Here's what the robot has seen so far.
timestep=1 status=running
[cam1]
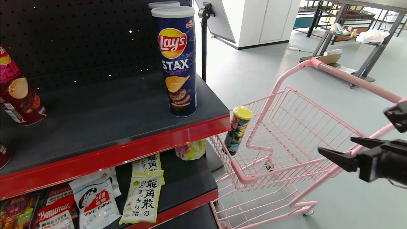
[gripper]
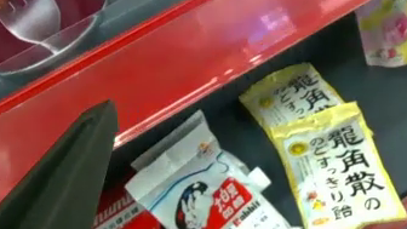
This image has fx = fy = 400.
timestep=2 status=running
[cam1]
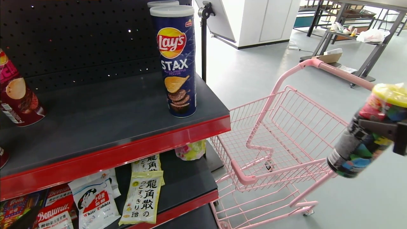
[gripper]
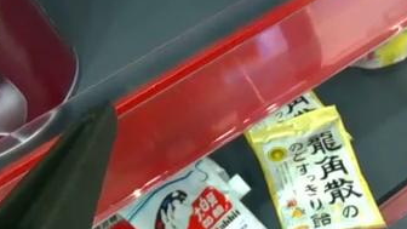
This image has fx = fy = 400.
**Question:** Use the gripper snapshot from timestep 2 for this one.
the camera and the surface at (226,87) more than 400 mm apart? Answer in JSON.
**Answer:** {"answer": false}

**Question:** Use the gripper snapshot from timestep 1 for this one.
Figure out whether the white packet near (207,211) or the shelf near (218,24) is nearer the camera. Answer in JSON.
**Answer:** {"answer": "shelf"}

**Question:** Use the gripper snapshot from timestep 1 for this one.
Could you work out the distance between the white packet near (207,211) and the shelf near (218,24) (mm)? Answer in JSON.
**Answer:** {"answer_mm": 376}

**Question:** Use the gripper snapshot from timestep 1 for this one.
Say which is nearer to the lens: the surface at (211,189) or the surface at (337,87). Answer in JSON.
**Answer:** {"answer": "surface at (211,189)"}

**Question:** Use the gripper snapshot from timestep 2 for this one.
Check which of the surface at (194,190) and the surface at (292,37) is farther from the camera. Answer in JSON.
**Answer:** {"answer": "surface at (194,190)"}

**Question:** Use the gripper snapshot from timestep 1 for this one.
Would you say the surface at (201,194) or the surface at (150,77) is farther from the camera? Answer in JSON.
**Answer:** {"answer": "surface at (201,194)"}

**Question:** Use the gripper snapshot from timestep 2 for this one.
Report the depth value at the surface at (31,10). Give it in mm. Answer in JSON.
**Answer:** {"answer_mm": 143}

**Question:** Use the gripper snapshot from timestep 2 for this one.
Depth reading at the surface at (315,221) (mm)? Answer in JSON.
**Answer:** {"answer_mm": 482}

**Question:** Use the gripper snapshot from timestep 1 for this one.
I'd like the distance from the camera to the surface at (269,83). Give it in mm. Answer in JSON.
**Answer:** {"answer_mm": 647}

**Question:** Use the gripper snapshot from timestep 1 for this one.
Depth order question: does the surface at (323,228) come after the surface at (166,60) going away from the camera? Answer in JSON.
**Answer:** {"answer": true}

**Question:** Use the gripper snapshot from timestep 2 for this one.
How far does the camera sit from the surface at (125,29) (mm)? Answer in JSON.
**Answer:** {"answer_mm": 168}

